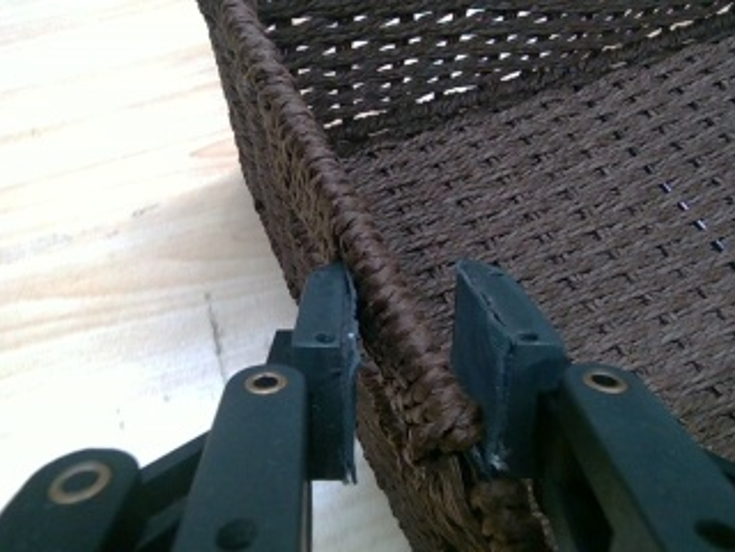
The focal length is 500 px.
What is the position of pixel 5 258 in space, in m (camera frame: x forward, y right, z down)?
(0.224, -0.167, -0.008)

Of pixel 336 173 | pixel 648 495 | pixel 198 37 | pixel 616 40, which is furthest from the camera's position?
pixel 198 37

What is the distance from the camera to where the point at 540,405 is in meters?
0.076

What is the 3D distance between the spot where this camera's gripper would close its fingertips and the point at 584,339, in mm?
118

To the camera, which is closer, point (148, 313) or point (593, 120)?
point (148, 313)

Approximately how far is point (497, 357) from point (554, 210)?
0.167m

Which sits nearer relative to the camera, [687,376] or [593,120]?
[687,376]

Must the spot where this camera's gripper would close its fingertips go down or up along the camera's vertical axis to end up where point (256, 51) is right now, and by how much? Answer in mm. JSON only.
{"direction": "up", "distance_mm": 70}

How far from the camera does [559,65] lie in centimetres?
26.0

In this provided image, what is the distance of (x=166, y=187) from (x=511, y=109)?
0.177 metres

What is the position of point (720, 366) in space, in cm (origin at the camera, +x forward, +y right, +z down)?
(19.6, 13.7, 3.5)

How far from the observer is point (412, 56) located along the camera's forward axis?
0.728 feet

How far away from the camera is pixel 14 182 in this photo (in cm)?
24.3

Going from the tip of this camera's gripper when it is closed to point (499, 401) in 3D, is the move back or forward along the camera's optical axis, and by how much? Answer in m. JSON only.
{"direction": "back", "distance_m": 0.037}

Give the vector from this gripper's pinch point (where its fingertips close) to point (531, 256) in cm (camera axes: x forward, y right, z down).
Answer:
(10.2, 6.4, -1.6)

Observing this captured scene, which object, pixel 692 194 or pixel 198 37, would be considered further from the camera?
pixel 198 37

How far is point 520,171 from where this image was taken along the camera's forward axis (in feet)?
0.773

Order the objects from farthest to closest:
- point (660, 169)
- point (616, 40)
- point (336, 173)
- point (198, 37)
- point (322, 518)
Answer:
point (198, 37) → point (616, 40) → point (660, 169) → point (322, 518) → point (336, 173)

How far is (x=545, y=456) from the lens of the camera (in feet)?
0.246

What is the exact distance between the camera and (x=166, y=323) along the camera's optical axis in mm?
213

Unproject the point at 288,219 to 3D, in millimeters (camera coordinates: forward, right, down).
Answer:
(170, -27, -19)

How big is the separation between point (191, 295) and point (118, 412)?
0.184 feet

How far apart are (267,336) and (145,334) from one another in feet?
0.171

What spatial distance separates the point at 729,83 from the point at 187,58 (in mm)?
297

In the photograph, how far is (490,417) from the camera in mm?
79

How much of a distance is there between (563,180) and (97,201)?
0.224 meters

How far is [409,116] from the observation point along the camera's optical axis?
241mm
